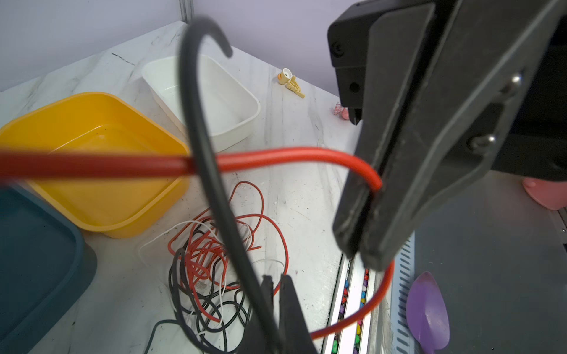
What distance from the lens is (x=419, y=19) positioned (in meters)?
0.07

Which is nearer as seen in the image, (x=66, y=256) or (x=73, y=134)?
(x=66, y=256)

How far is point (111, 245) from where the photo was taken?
0.922ft

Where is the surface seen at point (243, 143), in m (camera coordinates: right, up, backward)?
(-0.089, 0.069, -0.440)

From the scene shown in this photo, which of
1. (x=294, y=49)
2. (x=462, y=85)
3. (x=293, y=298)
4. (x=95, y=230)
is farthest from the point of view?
(x=294, y=49)

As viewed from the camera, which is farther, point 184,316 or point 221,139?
point 221,139

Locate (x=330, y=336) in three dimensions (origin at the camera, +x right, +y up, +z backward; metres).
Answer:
(0.067, -0.213, -0.291)

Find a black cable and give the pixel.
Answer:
(211, 183)

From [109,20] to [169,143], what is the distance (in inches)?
17.77

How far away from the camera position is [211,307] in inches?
10.70

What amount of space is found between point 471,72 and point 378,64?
0.083 ft

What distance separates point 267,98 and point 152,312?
18.99 inches

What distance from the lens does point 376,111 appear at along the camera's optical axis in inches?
2.51

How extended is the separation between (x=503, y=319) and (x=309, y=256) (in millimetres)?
358

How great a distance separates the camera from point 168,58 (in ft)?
1.44

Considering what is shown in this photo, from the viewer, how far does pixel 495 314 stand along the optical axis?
0.36 m

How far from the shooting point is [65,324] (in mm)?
230

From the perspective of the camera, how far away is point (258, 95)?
0.54 meters
